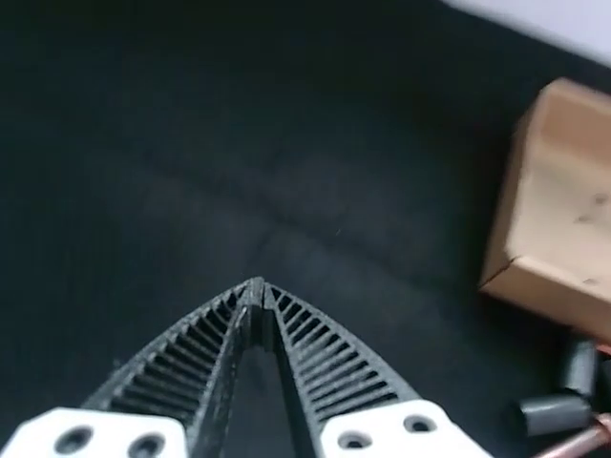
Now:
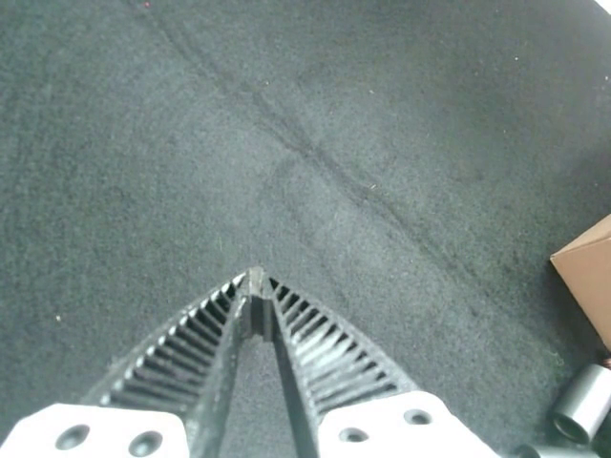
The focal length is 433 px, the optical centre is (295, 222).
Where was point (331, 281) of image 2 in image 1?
hidden
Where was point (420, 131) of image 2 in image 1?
[369, 178]
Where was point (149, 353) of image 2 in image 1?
on the gripper
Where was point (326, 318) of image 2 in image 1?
on the gripper
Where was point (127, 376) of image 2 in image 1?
on the gripper
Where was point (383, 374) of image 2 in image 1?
on the gripper
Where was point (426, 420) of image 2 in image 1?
on the gripper
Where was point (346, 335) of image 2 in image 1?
on the gripper
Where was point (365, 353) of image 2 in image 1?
on the gripper
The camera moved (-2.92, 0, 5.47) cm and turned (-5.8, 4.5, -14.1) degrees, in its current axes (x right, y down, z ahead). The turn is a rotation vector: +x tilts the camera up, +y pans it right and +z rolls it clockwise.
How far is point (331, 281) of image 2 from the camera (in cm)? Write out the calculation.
Match in image 1: hidden, so can't triangulate
Depth by eye ≈ 17.8 cm
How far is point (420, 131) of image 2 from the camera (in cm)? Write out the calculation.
Match in image 1: (369, 178)
Lens distortion: small
With the camera's turn undone = (369, 178) rotated by (5.8, -4.5, 14.1) degrees = (349, 150)
Disparity in x = 349 - 420 = -71 px
Pixels from centre = 349 - 295 = 54 px
Depth = (focal length × move right - pixels from centre × move ahead) / disparity = (433 × (-2.92) - 54 × 5.47) / (-71) = (-1264.36 - 295.38) / (-71) = -1559.74 / (-71) = 22.0 cm
